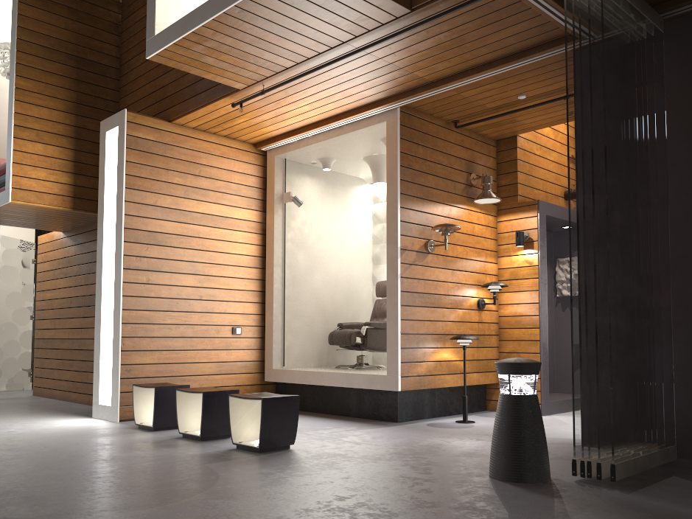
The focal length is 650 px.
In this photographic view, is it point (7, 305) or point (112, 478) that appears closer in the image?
point (112, 478)

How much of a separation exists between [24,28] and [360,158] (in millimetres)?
3885

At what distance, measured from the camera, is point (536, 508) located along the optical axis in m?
3.06

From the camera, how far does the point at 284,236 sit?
7613mm

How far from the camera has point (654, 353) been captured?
4.06 meters

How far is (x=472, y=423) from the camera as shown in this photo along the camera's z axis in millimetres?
6200

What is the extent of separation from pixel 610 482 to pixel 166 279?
465cm

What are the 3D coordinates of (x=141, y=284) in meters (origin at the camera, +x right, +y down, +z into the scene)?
(-2.05, 0.25, 6.49)

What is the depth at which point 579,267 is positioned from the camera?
381 centimetres

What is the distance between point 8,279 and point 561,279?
7857 mm

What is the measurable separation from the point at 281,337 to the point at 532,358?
2796 millimetres

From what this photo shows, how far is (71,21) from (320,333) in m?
4.54

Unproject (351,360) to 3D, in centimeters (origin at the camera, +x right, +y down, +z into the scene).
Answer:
(7, 129, 824)

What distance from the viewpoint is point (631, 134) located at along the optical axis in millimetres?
4039

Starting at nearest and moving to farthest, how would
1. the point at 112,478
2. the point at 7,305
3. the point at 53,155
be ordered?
1. the point at 112,478
2. the point at 53,155
3. the point at 7,305

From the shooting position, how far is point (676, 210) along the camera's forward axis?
4.58 meters

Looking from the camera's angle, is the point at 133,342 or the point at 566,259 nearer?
the point at 133,342

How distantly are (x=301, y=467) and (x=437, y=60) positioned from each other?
3.38 metres

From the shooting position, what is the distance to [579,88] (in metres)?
3.97

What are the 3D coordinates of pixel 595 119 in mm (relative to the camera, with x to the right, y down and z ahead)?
(1457, -816, 3874)

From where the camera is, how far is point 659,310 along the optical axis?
418 cm

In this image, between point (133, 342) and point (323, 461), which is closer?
point (323, 461)

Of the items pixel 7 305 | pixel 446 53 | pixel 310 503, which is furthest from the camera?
pixel 7 305
